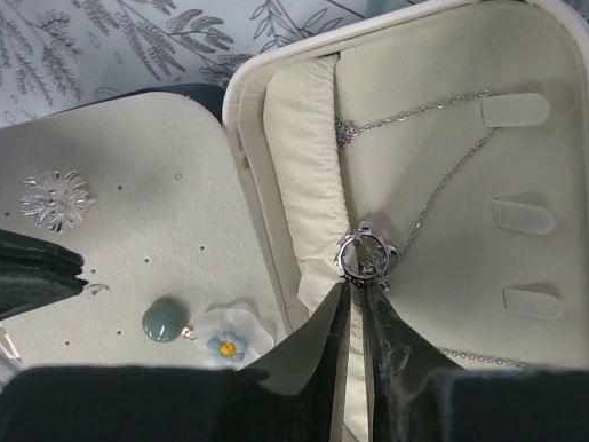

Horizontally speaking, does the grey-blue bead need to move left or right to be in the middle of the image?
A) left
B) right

B)

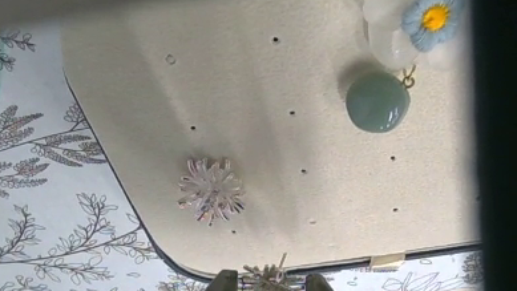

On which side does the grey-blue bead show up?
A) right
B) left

A)

